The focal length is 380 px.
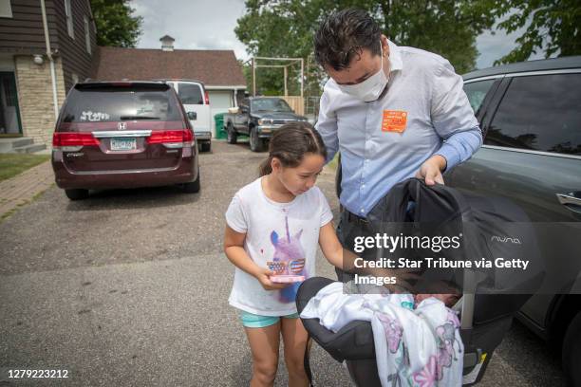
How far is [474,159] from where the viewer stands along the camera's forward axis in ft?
8.94

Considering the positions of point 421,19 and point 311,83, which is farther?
point 311,83

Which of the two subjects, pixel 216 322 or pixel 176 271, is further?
pixel 176 271

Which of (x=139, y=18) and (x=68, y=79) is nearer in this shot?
(x=68, y=79)

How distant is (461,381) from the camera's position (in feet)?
3.63

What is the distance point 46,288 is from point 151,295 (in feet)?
3.17

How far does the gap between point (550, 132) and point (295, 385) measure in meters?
2.00

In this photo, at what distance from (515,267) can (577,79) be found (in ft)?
5.20

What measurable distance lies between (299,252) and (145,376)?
1.37 metres

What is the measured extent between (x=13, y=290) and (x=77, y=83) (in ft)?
11.2

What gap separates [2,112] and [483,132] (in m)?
16.0

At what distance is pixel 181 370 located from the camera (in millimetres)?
2326

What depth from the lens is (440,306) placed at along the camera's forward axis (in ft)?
3.62

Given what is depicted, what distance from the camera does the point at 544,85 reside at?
2.35 meters

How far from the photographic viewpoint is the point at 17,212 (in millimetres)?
5516

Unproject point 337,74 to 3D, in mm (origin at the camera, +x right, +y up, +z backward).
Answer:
(190, 482, -1556)

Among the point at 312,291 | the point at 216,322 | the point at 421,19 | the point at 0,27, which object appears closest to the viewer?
the point at 312,291

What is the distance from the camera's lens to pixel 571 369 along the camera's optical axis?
75.1 inches

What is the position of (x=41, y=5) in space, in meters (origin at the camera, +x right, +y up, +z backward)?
(-7.98, 6.03, -12.31)

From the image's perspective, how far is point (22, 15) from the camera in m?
12.3

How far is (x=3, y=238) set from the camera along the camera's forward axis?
4516mm

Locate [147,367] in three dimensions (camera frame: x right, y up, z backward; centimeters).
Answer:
(-87, -107, -235)

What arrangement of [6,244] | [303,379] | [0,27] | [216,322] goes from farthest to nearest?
[0,27] > [6,244] > [216,322] > [303,379]
